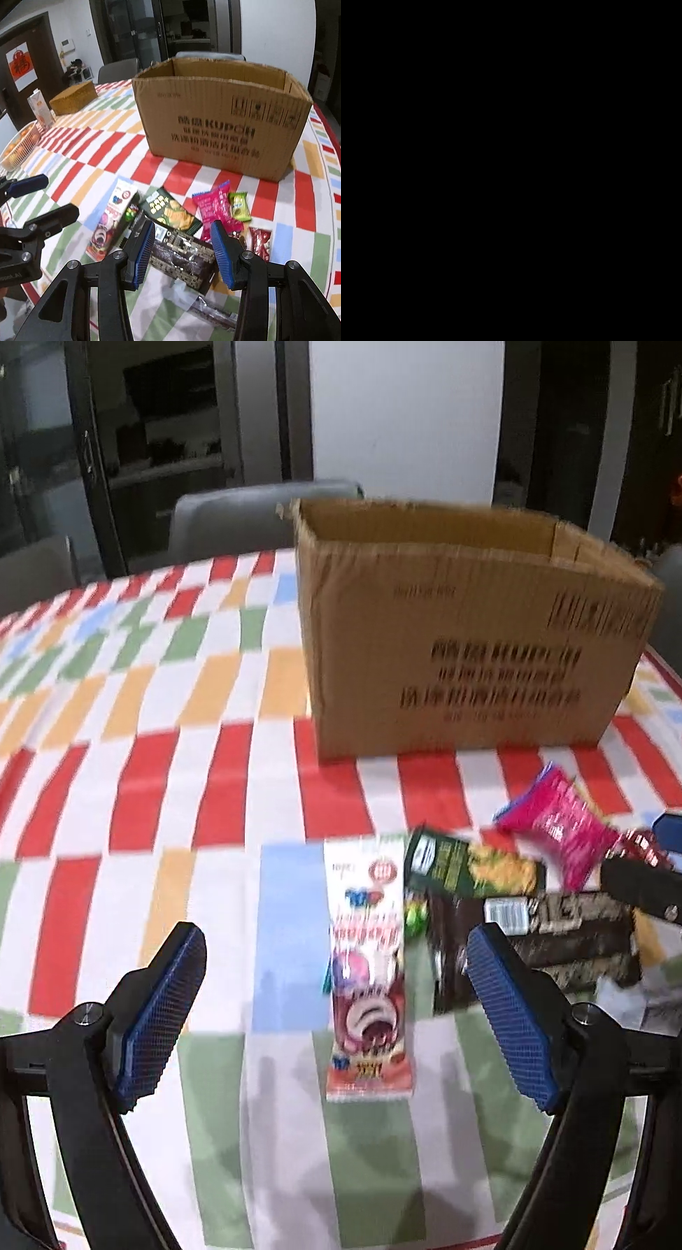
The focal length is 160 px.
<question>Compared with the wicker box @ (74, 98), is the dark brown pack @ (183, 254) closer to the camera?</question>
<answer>Yes.</answer>
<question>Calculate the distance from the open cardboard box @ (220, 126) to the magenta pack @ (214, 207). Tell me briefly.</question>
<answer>I'd say 10.2 centimetres.</answer>
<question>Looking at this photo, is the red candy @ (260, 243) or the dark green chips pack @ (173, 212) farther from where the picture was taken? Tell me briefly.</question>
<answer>The farther one is the dark green chips pack.</answer>
